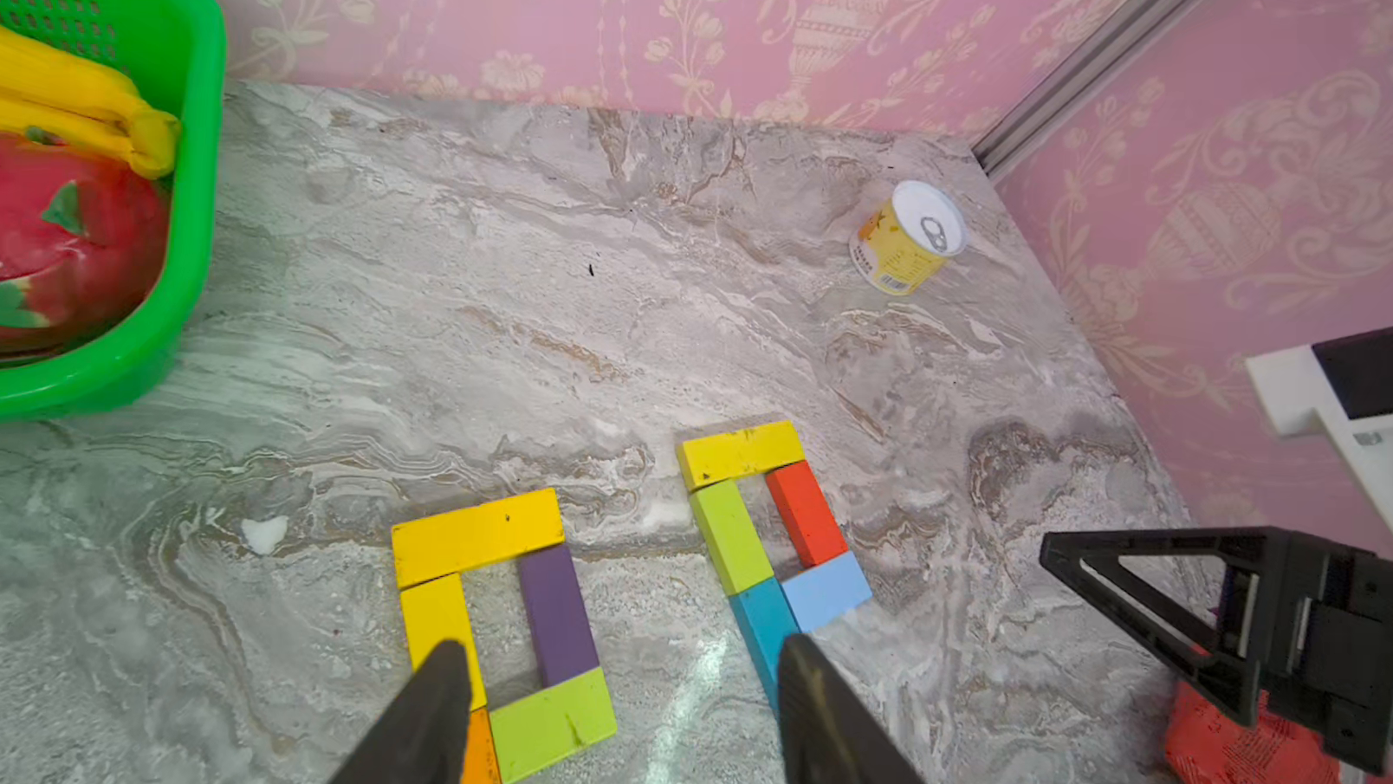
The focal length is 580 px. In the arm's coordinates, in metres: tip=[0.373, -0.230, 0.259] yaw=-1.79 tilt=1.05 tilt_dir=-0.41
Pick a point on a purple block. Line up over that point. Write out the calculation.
Purple block: at (559, 625)
Spot straight below the gripper: (464, 699)
Offset right in the picture ~ 0.042 m
Offset up in the picture ~ 0.031 m
Picture right, in the arm's axes = (cos(yaw), sin(yaw)) = (cos(-1.79), sin(-1.79)) = (-0.217, -0.976)
Picture up, in the arm's axes = (-sin(yaw), cos(yaw)) = (0.976, -0.217)
Move = offset right * picture right + offset up * picture up = 0.042 * (-0.217, -0.976) + 0.031 * (0.976, -0.217) = (0.021, -0.048) m
Target = tip + move = (0.373, -0.230) + (0.021, -0.048) = (0.394, -0.278) m
Distance to move = sqrt(0.021**2 + (-0.048)**2) = 0.052 m
Lined up before the move (within 0.02 m)? 0.052 >= 0.02, so no
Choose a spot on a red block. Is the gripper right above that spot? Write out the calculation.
Red block: at (819, 542)
Spot straight below the gripper: (464, 699)
Offset right in the picture ~ 0.212 m
Offset up in the picture ~ 0.083 m
Picture right, in the arm's axes = (cos(yaw), sin(yaw)) = (cos(-1.79), sin(-1.79)) = (-0.217, -0.976)
Picture up, in the arm's axes = (-sin(yaw), cos(yaw)) = (0.976, -0.217)
Move = offset right * picture right + offset up * picture up = 0.212 * (-0.217, -0.976) + 0.083 * (0.976, -0.217) = (0.035, -0.225) m
Target = tip + move = (0.373, -0.230) + (0.035, -0.225) = (0.408, -0.455) m
Distance to move = sqrt(0.035**2 + (-0.225)**2) = 0.228 m
Lined up (within 0.02 m)? 0.228 >= 0.02, so no
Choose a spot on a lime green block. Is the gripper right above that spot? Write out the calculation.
Lime green block: at (553, 722)
Spot straight below the gripper: (464, 699)
Offset right in the picture ~ 0.043 m
Offset up in the picture ~ -0.010 m
Picture right, in the arm's axes = (cos(yaw), sin(yaw)) = (cos(-1.79), sin(-1.79)) = (-0.217, -0.976)
Picture up, in the arm's axes = (-sin(yaw), cos(yaw)) = (0.976, -0.217)
Move = offset right * picture right + offset up * picture up = 0.043 * (-0.217, -0.976) + (-0.010) * (0.976, -0.217) = (-0.019, -0.040) m
Target = tip + move = (0.373, -0.230) + (-0.019, -0.040) = (0.354, -0.270) m
Distance to move = sqrt((-0.019)**2 + (-0.040)**2) = 0.044 m
Lined up (within 0.02 m)? 0.044 >= 0.02, so no
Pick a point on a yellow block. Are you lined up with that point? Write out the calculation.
Yellow block: at (467, 539)
Spot straight below the gripper: (464, 699)
Offset right in the picture ~ -0.010 m
Offset up in the picture ~ 0.069 m
Picture right, in the arm's axes = (cos(yaw), sin(yaw)) = (cos(-1.79), sin(-1.79)) = (-0.217, -0.976)
Picture up, in the arm's axes = (-sin(yaw), cos(yaw)) = (0.976, -0.217)
Move = offset right * picture right + offset up * picture up = -0.010 * (-0.217, -0.976) + 0.069 * (0.976, -0.217) = (0.070, -0.005) m
Target = tip + move = (0.373, -0.230) + (0.070, -0.005) = (0.443, -0.235) m
Distance to move = sqrt(0.070**2 + (-0.005)**2) = 0.070 m
Lined up (within 0.02 m)? 0.070 >= 0.02, so no
